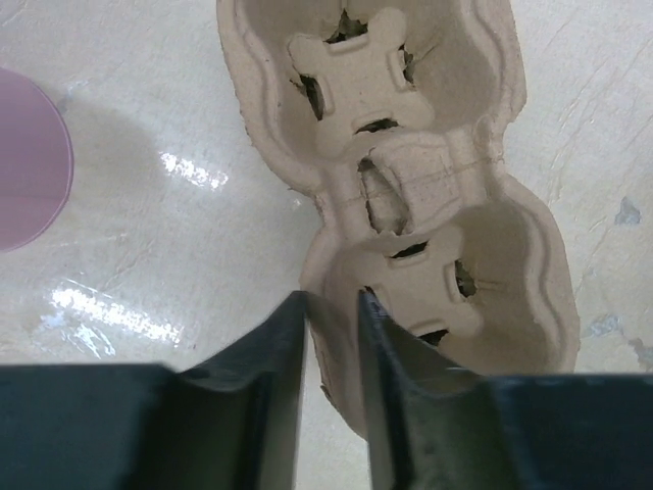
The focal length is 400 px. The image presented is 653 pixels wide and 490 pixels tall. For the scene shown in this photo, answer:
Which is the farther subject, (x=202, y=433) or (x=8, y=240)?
(x=8, y=240)

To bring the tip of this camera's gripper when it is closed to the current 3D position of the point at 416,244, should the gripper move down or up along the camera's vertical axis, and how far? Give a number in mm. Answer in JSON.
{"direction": "up", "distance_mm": 21}

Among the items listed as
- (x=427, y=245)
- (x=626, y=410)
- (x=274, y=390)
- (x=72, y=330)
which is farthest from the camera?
(x=72, y=330)

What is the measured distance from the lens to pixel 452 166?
0.487ft

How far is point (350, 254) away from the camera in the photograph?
0.540 feet

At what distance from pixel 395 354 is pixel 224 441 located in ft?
0.140

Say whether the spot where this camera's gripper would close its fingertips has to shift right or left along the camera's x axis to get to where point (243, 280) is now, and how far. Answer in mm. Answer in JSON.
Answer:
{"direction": "left", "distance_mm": 51}

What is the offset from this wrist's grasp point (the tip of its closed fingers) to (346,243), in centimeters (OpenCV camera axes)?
(0.6, -2.1, 0.2)

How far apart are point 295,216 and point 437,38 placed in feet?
0.380

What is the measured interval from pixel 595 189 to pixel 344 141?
0.166 metres

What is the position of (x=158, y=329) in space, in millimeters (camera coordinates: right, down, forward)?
(-102, 45, 232)

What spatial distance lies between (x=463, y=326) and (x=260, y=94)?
13.8 centimetres

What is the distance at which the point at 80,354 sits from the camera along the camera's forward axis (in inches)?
9.08

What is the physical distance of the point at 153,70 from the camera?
221mm

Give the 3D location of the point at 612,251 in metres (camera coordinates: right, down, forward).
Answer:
(0.171, 0.000, 0.244)

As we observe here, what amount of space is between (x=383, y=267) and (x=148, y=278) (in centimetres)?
13.6

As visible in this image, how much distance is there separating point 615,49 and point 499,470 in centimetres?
28.8

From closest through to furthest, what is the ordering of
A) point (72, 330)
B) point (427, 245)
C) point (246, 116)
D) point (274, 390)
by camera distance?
point (274, 390) < point (246, 116) < point (427, 245) < point (72, 330)

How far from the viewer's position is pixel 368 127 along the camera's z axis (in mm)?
182

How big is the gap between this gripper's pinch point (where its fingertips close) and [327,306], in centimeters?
0.3

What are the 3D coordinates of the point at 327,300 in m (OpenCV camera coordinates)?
(-0.003, 0.018, 0.149)

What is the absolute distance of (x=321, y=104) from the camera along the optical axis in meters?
0.181

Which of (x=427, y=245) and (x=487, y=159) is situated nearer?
(x=487, y=159)

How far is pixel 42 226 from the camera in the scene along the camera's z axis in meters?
0.219

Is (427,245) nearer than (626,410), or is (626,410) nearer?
(626,410)

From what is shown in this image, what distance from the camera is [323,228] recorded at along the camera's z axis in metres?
0.149

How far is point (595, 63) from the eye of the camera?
23.4cm
